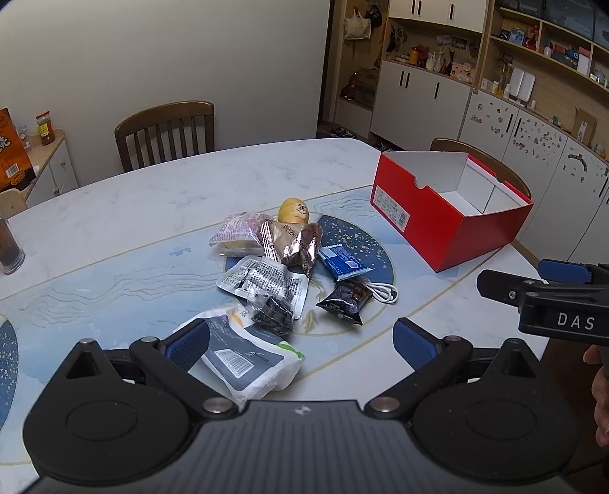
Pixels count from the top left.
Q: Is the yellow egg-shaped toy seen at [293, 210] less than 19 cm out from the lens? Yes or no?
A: no
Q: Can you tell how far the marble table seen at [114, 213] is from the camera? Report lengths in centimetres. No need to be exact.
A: The depth is 47 cm.
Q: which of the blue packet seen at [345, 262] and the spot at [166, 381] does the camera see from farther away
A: The farther one is the blue packet seen at [345, 262].
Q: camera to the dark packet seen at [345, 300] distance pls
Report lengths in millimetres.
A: The dark packet seen at [345, 300] sits about 325 mm away.
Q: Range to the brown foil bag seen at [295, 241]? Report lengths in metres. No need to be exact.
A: Looks like 0.37 m.
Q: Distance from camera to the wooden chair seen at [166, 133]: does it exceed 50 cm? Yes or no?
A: yes
